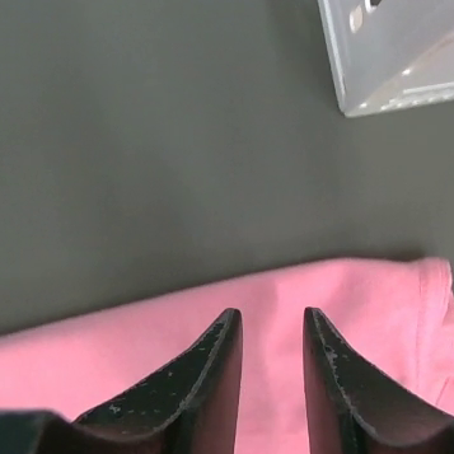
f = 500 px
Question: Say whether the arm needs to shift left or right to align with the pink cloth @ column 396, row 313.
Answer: right

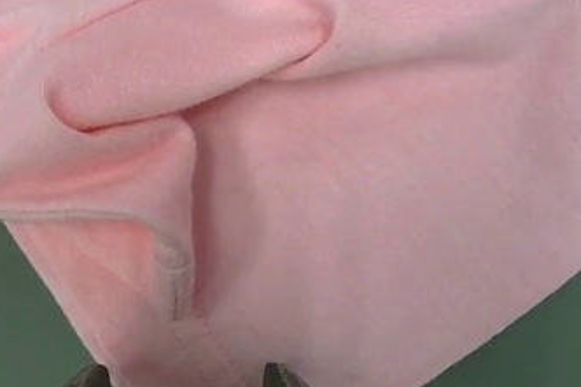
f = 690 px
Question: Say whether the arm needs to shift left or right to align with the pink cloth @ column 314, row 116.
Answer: right

